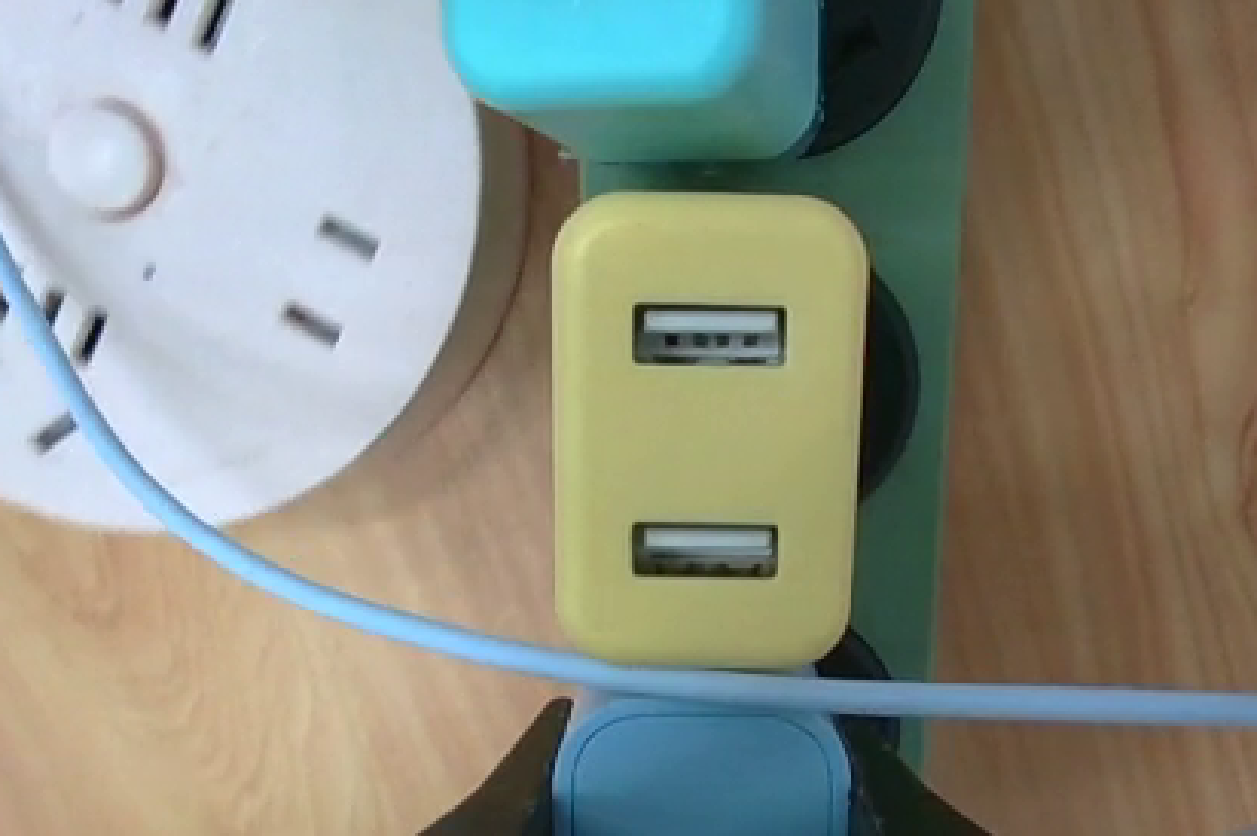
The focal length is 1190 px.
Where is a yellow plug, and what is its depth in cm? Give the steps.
Pixel: (706, 309)
Opposite edges: (701, 666), (712, 196)
Size in pixels = √((712 − 701)² + (666 − 196)²) = 470 px
Actual size ≈ 3.9 cm
Distance = focal length × actual size ÷ size in pixels = 1190 × 3.9 ÷ 470 = 9.9 cm
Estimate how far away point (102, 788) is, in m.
0.208
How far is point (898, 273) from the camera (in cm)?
13.6
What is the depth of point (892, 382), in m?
0.135
